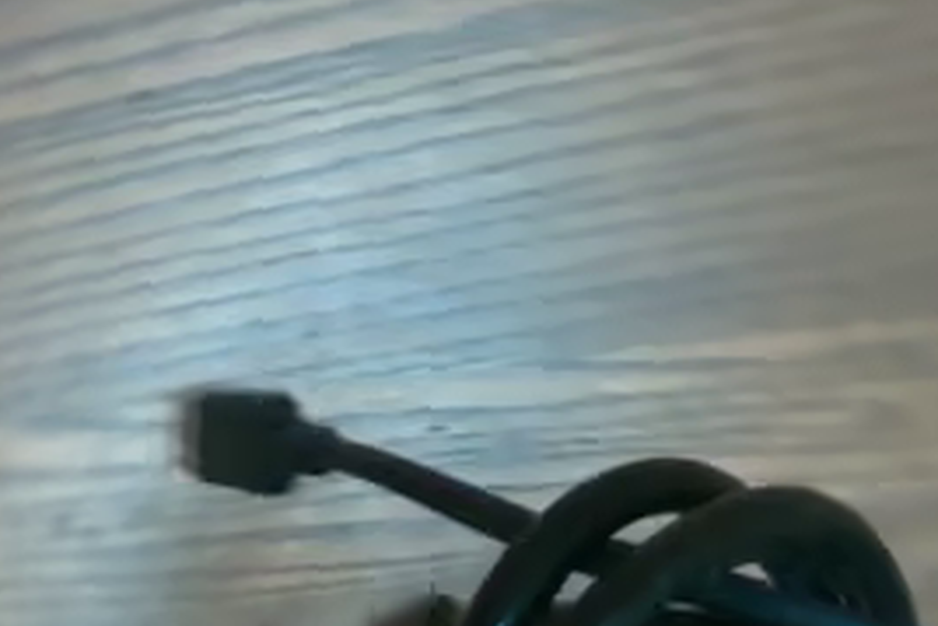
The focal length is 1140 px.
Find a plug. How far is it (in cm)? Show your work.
Location: (257, 442)
Endpoints: (184, 436), (331, 449)
Size in pixels = sqrt((331 - 184)^2 + (449 - 436)^2) = 148 px
Physical size ≈ 4.0 cm
Distance = focal length * physical size / size in pixels = 1140 * 4.0 / 148 = 30.8 cm
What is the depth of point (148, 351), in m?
0.312
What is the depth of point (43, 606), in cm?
30.7
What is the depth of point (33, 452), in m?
0.308
